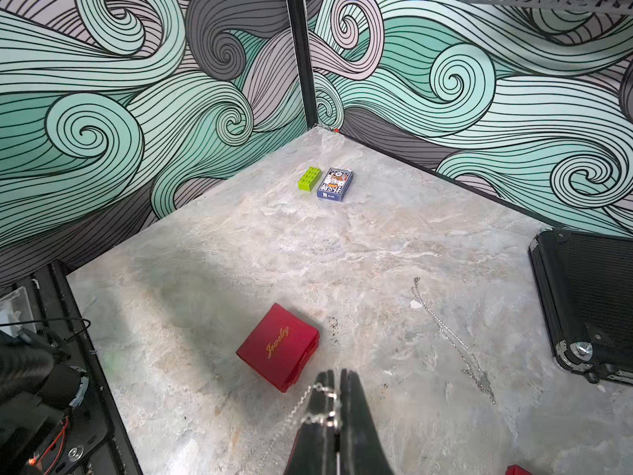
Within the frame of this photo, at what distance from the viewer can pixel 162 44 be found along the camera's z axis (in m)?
0.566

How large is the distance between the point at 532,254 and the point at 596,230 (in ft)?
0.556

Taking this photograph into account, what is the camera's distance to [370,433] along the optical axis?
68mm

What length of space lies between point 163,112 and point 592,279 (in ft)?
2.777

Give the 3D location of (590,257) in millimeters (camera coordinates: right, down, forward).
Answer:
(415, 28, 374)

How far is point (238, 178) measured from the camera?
0.701 meters

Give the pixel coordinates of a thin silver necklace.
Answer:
(332, 422)

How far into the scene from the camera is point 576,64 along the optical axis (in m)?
0.384

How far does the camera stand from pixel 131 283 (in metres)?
0.522

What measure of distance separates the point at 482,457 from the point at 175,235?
24.60 inches

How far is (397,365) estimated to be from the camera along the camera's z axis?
37.8 centimetres

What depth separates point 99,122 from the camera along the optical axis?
55.2 centimetres

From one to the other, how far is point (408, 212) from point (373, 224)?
8.4 centimetres

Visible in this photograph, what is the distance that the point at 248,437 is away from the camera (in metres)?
0.347

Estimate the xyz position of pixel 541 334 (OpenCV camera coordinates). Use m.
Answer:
(0.337, 0.136, 0.377)

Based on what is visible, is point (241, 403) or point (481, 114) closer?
point (241, 403)

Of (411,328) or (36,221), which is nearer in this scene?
(411,328)

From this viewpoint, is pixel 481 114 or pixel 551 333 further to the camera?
pixel 481 114
